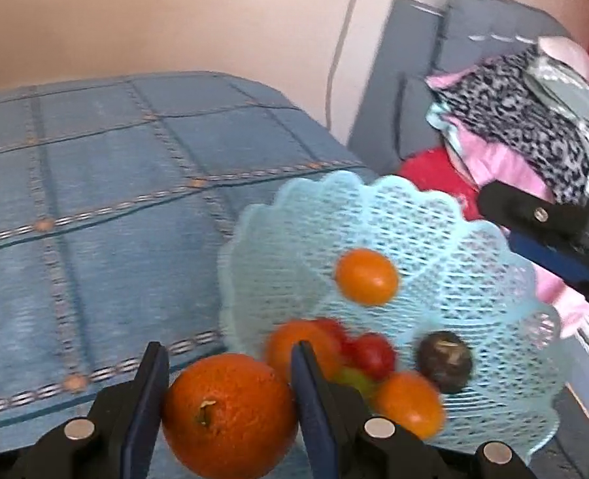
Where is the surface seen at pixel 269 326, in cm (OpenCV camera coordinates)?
(-1.4, 4.9, 22.7)

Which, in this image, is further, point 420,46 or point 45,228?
point 420,46

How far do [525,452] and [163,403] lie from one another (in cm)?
17.3

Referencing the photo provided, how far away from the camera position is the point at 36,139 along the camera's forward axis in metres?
0.323

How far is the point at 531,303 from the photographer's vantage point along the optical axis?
23.9 centimetres

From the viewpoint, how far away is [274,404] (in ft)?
0.335

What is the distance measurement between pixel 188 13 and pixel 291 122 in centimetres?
81.6

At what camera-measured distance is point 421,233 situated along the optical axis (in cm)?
29.0

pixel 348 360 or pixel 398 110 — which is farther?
pixel 398 110

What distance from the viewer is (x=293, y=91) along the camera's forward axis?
1.418 meters

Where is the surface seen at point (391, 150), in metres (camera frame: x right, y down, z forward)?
(0.395, -0.350, 1.552)

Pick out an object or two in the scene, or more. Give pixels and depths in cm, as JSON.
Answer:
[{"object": "light blue lattice basket", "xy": [363, 195], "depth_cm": 28.8}, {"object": "blue checked cloth", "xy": [3, 209], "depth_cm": 24.6}]

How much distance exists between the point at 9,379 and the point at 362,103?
1645 mm

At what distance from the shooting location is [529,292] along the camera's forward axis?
0.797 feet

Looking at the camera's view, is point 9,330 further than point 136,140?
No

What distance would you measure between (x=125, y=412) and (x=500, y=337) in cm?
24.7

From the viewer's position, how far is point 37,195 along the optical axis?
10.58 inches

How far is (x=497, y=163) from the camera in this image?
1217 mm
